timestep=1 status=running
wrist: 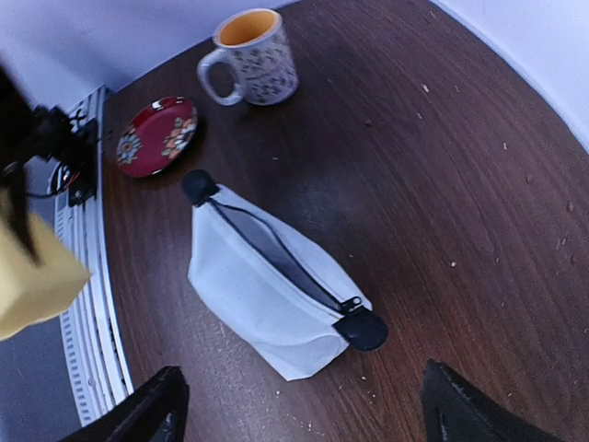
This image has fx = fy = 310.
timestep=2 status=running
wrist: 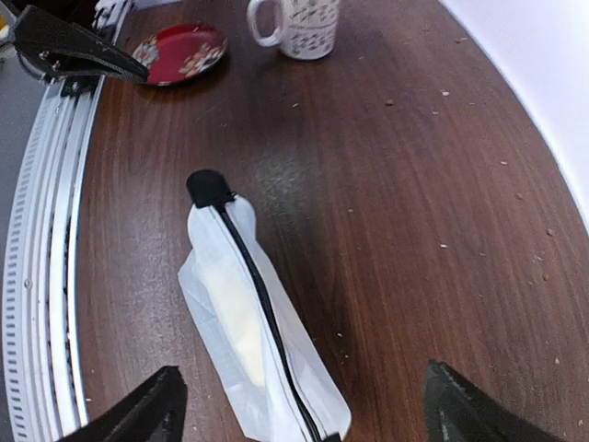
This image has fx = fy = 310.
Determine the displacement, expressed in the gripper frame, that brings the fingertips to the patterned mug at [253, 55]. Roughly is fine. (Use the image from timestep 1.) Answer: 6 centimeters left, 13 centimeters up and 33 centimeters forward from the fingertips.
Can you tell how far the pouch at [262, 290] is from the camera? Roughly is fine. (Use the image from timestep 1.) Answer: I'd say 26 centimeters.
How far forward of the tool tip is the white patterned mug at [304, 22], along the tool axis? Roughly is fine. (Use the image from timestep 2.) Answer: Approx. 37 centimeters.
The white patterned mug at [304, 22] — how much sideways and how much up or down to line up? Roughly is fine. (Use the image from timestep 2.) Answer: It needs 0 centimeters right and 18 centimeters up.
